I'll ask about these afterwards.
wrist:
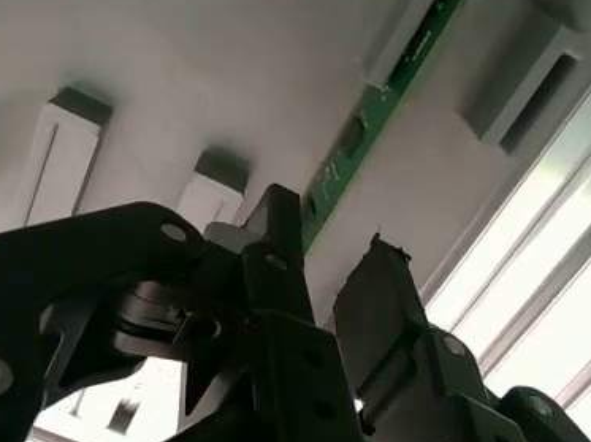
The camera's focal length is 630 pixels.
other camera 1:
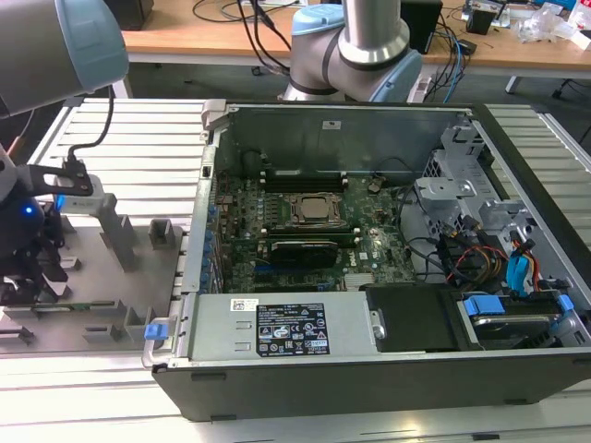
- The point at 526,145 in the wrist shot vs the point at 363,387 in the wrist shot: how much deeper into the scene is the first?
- approximately 46 millimeters
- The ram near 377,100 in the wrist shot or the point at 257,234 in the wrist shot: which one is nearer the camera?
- the point at 257,234 in the wrist shot
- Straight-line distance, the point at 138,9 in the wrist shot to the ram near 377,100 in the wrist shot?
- approximately 73 millimeters
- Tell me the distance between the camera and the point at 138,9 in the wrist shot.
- approximately 184 millimeters
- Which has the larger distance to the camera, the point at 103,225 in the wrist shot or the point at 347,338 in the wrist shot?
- the point at 347,338 in the wrist shot
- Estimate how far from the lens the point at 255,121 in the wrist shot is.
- approximately 198 millimeters
